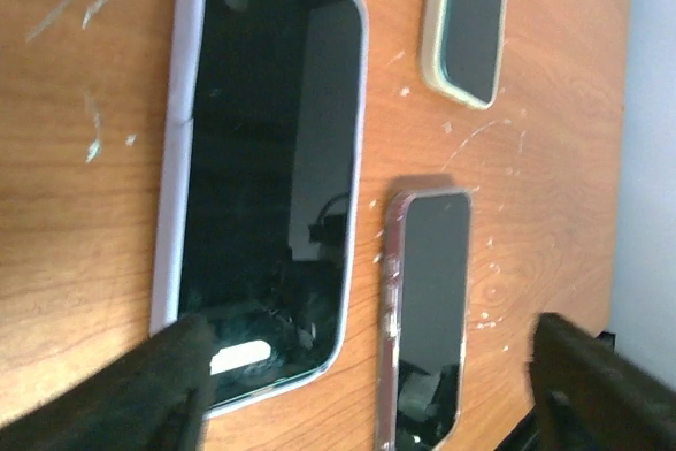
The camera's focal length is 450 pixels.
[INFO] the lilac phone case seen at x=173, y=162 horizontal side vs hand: Left.
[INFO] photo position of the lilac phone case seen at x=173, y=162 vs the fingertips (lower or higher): Higher.
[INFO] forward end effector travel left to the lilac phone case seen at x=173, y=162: 4.4 centimeters.
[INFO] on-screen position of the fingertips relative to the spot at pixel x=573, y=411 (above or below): Above.
